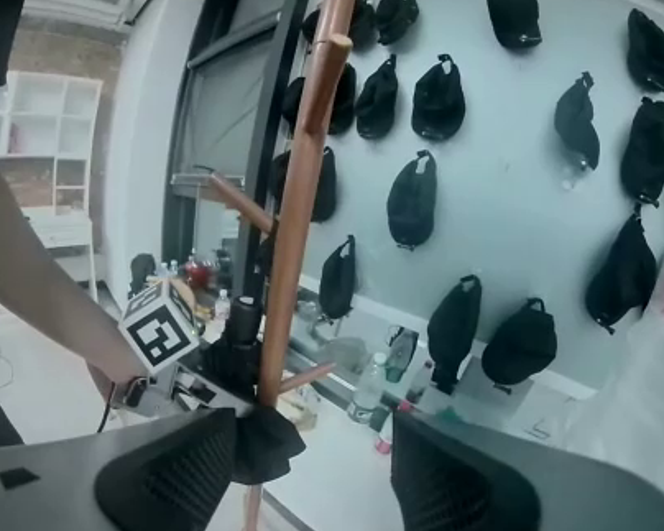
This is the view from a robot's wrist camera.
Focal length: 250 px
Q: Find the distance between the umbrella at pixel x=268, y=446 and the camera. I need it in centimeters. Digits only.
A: 25.0
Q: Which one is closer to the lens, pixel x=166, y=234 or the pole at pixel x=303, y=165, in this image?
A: pole at pixel x=303, y=165
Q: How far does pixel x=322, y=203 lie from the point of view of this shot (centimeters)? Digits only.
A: 85.7
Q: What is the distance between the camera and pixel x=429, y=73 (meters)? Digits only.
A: 0.628
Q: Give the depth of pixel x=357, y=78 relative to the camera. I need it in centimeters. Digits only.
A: 78.1
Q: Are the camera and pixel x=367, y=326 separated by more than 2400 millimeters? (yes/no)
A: No
